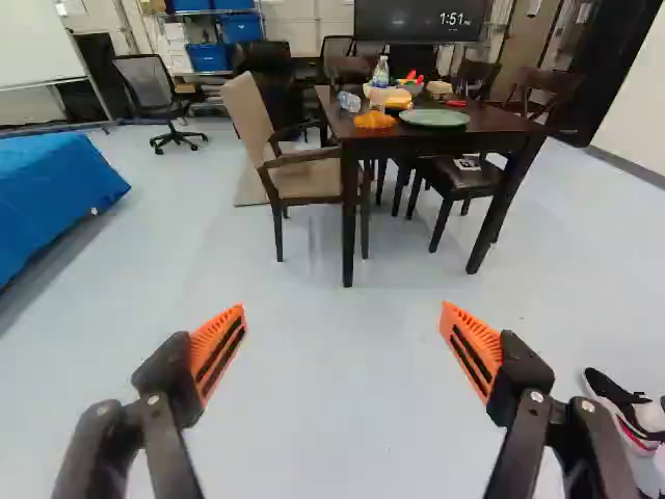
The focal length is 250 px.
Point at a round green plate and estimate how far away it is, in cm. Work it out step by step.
Position in the image: (455, 116)
Edges: (400, 117), (469, 117)
Span in pixels = 469 - 400 = 69 px
Actual span ≈ 25.0 cm
Distance from the camera = focal length × actual span / span in pixels = 250 × 25.0 / 69 = 90.6 cm
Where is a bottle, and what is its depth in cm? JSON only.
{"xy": [349, 101], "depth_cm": 100.3}
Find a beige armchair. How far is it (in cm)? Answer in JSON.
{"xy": [301, 177], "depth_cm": 116.2}
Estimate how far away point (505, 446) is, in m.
0.087
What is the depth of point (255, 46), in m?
2.758
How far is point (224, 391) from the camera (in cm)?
88.9
